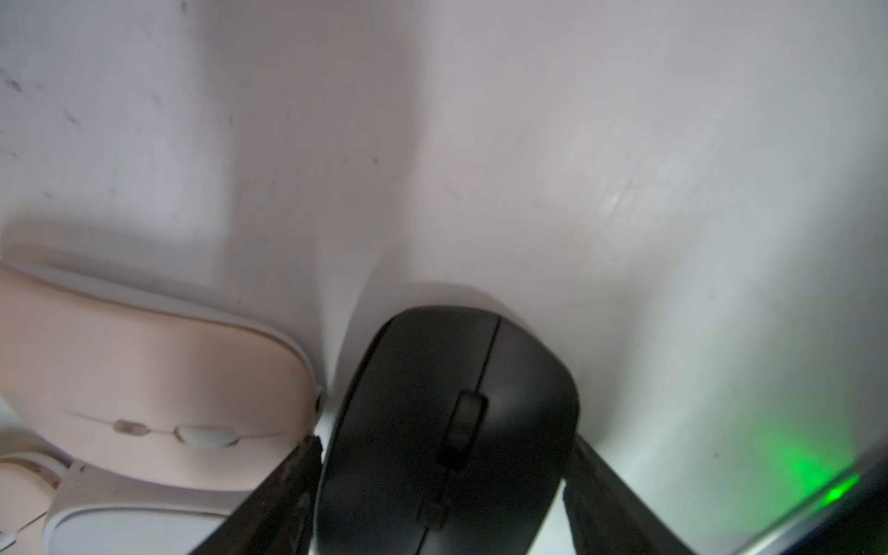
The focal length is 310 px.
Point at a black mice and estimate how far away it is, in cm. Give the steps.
Location: (451, 442)
Endpoints: (338, 420), (565, 465)
Size in pixels = sqrt((565 - 338)^2 + (465 - 420)^2) = 231 px
Physical size: about 5.6 cm
Depth = focal length * physical size / size in pixels = 310 * 5.6 / 231 = 7.5 cm
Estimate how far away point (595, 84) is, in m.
0.064
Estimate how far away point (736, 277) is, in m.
0.073
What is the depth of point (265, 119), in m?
0.076
